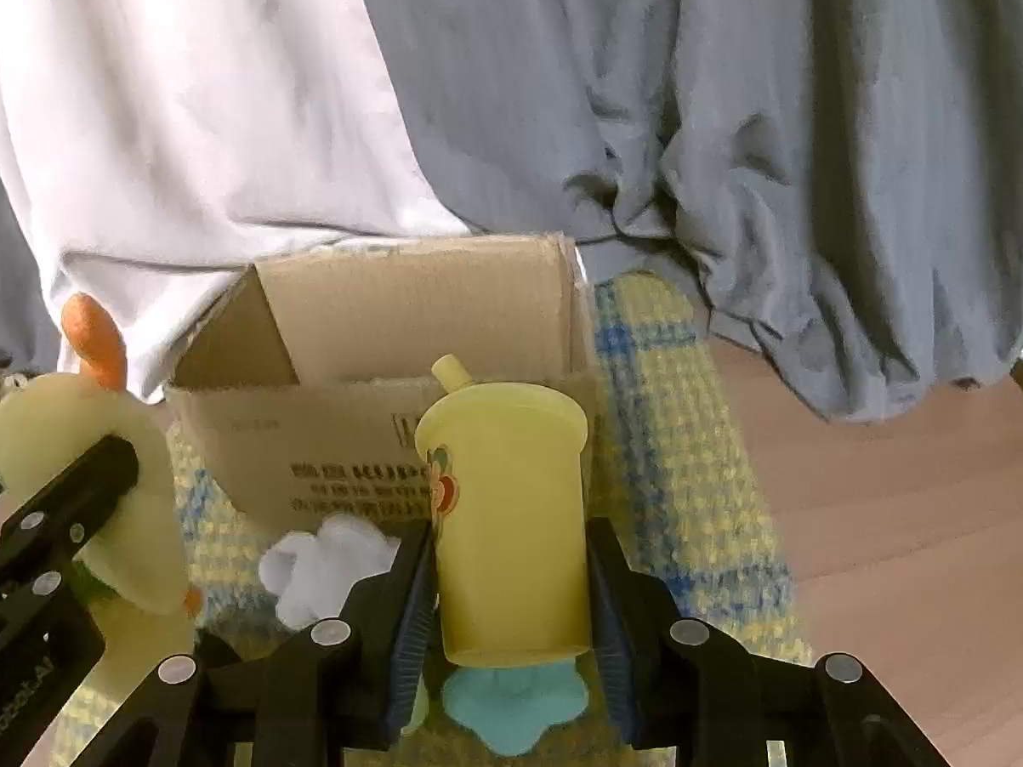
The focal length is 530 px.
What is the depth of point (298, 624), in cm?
24.8
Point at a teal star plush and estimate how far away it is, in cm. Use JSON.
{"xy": [506, 707], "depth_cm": 24.1}
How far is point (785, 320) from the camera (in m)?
0.448
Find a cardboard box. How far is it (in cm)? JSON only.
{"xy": [303, 388], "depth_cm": 23.7}
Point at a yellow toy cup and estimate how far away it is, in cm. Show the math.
Position in the image: (497, 445)
Edges: (433, 512), (582, 510)
Size in the image = sqrt((582 - 433)^2 + (512 - 510)^2) = 149 px
True size ≈ 3.2 cm
Distance = focal length * true size / size in the image = 530 * 3.2 / 149 = 11.4 cm
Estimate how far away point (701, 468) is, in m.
0.376
